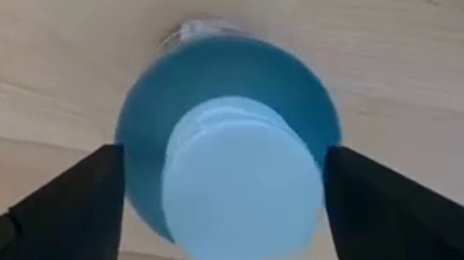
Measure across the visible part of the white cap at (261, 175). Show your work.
True size ≈ 2.5 cm
Opposite edges: (164, 198), (314, 163)
Size in pixels = √((314 - 164)² + (198 - 163)²) = 154 px
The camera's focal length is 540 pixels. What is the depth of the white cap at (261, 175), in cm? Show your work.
Distance from the camera = focal length · true size / size in pixels = 540 · 2.5 / 154 = 8.8 cm
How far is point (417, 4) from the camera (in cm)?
24.3
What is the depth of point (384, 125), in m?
0.25
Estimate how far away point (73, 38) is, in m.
0.25
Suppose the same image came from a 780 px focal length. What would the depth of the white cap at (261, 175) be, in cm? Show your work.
Distance from the camera = focal length · true size / size in pixels = 780 · 2.5 / 154 = 12.7 cm
